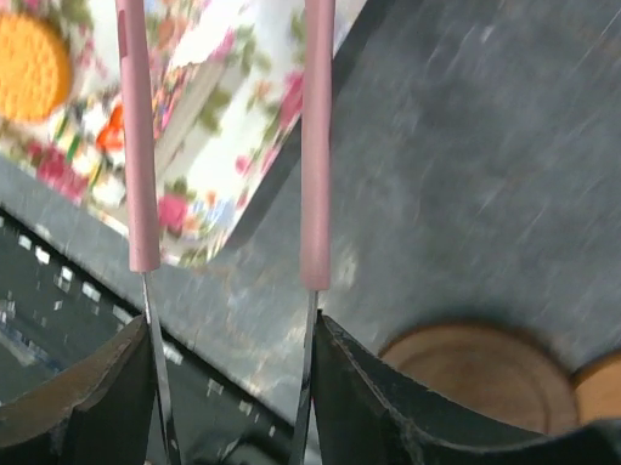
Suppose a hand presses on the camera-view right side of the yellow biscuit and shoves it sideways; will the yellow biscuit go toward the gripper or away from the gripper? away from the gripper
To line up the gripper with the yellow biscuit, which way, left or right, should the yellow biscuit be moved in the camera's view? right
